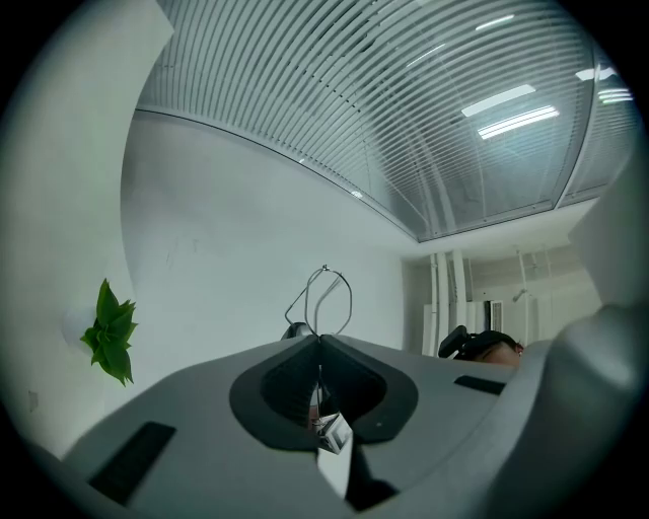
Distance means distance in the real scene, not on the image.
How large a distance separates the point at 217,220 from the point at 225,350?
0.516m

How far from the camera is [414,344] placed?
5.277 feet

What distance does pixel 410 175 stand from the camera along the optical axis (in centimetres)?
53.4

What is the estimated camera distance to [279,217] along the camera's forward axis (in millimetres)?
709

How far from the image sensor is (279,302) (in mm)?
661

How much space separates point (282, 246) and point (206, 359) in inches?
22.59

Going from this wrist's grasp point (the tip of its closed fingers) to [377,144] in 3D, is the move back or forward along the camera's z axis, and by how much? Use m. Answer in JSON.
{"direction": "forward", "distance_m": 0.303}

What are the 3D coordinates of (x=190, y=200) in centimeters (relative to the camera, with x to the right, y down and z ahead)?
(-53.2, -23.2, 46.2)

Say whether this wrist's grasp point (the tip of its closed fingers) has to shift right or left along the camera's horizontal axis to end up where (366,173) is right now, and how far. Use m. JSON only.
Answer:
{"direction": "right", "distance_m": 0.155}

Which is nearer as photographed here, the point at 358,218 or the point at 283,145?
the point at 283,145

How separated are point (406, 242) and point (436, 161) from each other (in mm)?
760

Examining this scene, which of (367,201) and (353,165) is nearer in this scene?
(353,165)

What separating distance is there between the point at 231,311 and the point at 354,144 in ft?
2.448

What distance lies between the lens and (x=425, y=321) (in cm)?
138.7

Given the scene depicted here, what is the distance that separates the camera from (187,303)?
1.410 ft

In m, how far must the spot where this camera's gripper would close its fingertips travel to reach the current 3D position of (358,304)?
0.954

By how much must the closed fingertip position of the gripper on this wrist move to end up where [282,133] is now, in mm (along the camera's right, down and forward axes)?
(-142, -444, 275)

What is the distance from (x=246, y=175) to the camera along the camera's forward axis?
0.503 metres

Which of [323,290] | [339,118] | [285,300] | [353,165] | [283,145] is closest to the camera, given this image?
[339,118]

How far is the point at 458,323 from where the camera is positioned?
1076 mm

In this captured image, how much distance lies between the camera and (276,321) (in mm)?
638

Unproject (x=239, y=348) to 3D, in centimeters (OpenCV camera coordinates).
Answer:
(-34.7, 36.0, 52.0)

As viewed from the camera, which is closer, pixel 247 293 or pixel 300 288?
pixel 247 293

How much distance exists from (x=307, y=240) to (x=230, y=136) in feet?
1.858

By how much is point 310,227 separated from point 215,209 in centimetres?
47.1

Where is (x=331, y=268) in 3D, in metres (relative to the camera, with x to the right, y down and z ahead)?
(0.030, 0.052, 0.887)

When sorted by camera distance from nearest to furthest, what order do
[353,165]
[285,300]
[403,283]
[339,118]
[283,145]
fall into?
[339,118] < [283,145] < [353,165] < [285,300] < [403,283]
